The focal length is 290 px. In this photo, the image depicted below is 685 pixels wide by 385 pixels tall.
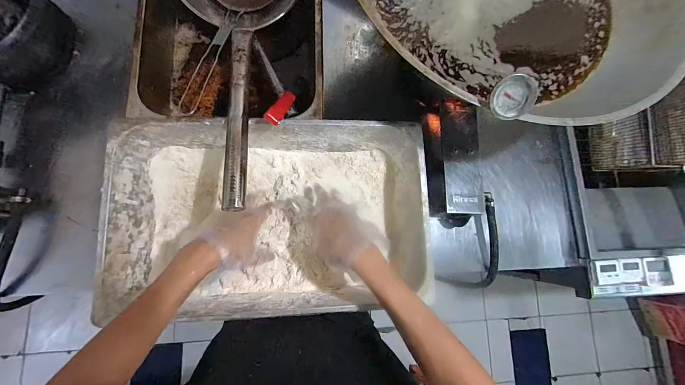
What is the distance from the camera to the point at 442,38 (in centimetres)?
48.8

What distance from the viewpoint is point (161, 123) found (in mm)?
470

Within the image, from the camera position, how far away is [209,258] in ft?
1.228

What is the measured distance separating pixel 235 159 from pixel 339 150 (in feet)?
0.780

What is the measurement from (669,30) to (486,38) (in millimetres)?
287

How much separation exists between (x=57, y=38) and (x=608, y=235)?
1.404 m

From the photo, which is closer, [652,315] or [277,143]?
[277,143]

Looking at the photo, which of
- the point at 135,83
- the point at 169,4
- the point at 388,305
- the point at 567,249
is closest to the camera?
the point at 388,305

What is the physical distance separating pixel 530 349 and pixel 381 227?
151.0cm

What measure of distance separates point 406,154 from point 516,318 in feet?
4.867

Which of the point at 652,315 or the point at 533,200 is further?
the point at 652,315

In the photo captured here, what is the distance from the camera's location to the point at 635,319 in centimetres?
159.9

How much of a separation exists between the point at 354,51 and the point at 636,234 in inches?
35.27

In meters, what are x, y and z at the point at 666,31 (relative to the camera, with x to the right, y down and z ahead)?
(0.533, -0.265, 0.477)

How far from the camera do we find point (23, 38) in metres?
0.548

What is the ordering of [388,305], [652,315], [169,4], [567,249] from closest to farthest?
[388,305] < [169,4] < [567,249] < [652,315]

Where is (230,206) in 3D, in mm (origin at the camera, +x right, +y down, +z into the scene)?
(-159, 19, 412)

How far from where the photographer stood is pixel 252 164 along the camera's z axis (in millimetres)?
615

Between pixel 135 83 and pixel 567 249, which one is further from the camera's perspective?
pixel 567 249

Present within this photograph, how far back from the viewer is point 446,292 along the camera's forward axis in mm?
1667

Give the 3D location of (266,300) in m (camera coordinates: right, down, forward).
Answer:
(-0.128, 0.182, 0.486)

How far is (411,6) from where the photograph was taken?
1.618 feet

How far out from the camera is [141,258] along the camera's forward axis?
51.4cm
